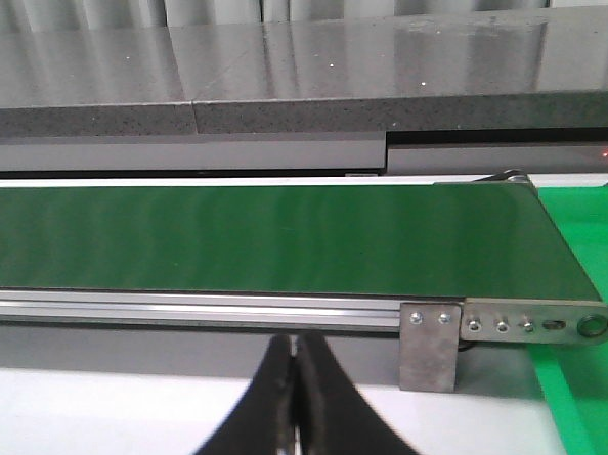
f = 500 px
**Question:** On the wrist camera, does the arm need to shift up or down to be pointed dead at the bright green tray at <579, 378>?
**Answer:** It has to go down to point at the bright green tray at <579, 378>.

**Question:** Is the bright green tray at <579, 378> right of the gripper or left of it?
**Answer:** right

**Question:** Would moving the gripper 0.1 metres in its pointing direction leave it still before the bright green tray at <579, 378>?
**Answer:** Yes.

